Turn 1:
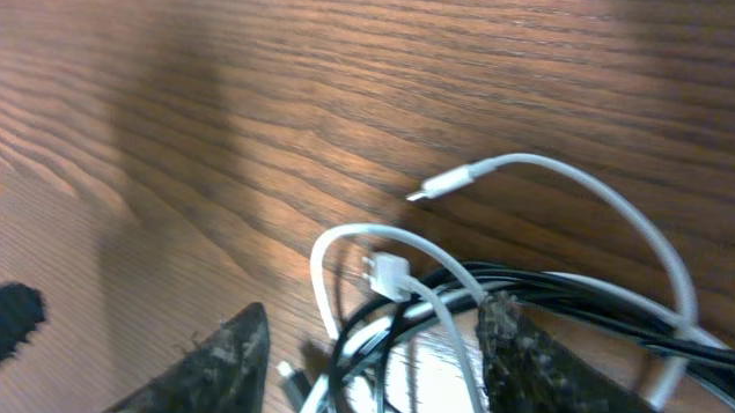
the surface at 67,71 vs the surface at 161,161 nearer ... surface at 161,161
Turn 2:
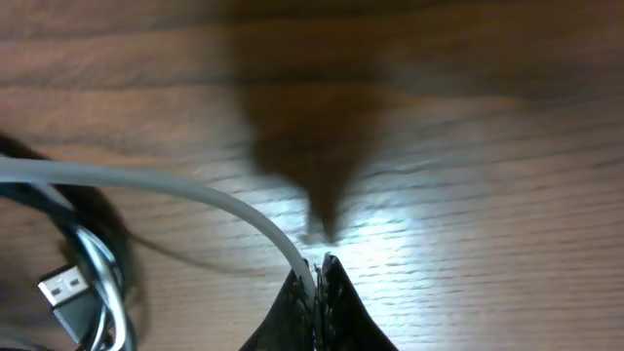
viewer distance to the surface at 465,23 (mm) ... 71
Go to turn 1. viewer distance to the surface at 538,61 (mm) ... 131
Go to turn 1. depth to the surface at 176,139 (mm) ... 197
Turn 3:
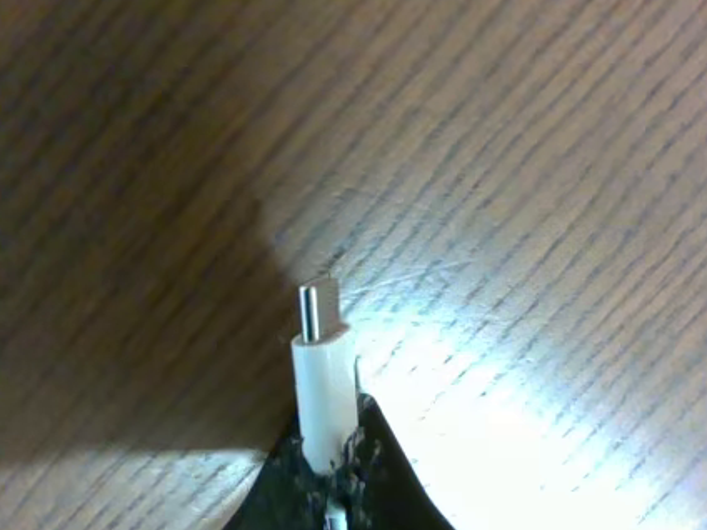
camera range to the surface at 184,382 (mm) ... 89
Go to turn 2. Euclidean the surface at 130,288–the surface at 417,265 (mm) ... 113
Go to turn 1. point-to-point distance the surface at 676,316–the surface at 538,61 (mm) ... 91
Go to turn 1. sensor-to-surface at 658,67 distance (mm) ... 117
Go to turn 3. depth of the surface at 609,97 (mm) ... 91
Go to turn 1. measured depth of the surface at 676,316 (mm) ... 109
